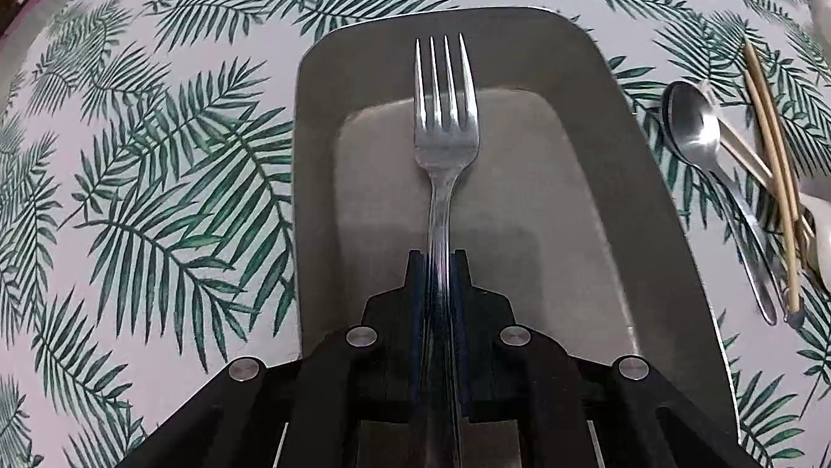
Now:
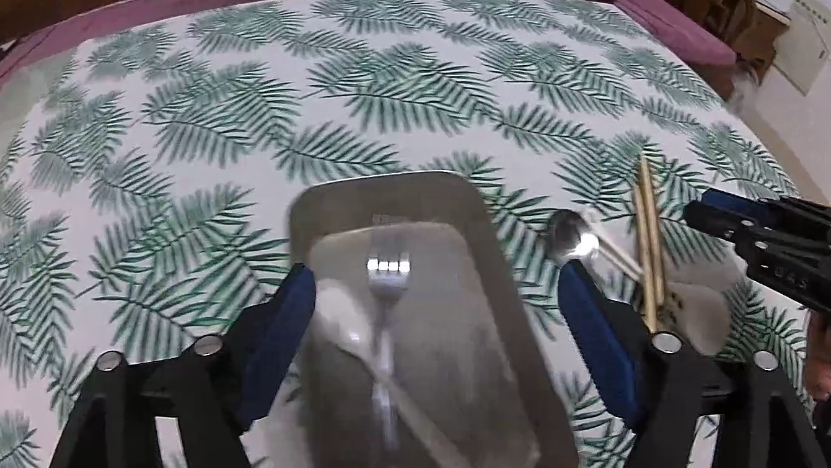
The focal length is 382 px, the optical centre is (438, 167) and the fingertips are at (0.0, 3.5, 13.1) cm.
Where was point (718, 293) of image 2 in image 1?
out of view
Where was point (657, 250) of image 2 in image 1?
[782, 149]
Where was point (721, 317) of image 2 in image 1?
out of view
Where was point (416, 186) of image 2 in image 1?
[483, 27]
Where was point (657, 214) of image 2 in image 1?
[774, 107]
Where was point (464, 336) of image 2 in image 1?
[562, 245]
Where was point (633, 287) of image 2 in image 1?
[760, 194]
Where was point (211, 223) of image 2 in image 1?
[210, 110]
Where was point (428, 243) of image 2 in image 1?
[503, 115]
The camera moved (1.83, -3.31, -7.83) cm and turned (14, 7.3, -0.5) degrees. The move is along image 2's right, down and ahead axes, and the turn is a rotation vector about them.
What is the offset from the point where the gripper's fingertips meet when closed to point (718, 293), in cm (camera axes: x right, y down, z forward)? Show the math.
Same point in image 1: out of view, so can't triangulate
Depth ≈ 24.1 cm
Right of the camera ≈ 23.2 cm
Down from the camera ≈ 10.4 cm
Offset = (right, down, depth) - fingertips = (23.2, 10.4, 24.1) - (0.0, 3.5, 13.1) = (23.2, 6.9, 11.0) cm
If I closed now, would that point be between the fingertips? no
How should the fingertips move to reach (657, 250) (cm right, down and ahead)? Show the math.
Same point in image 1: (782, 149)
Lens distortion: too large to triangulate
Depth ≈ 27.2 cm
Right of the camera ≈ 18.0 cm
Down from the camera ≈ 6.8 cm
Offset = (right, down, depth) - fingertips = (18.0, 6.8, 27.2) - (0.0, 3.5, 13.1) = (18.0, 3.3, 14.1) cm
If I closed now, would that point be between the fingertips? no
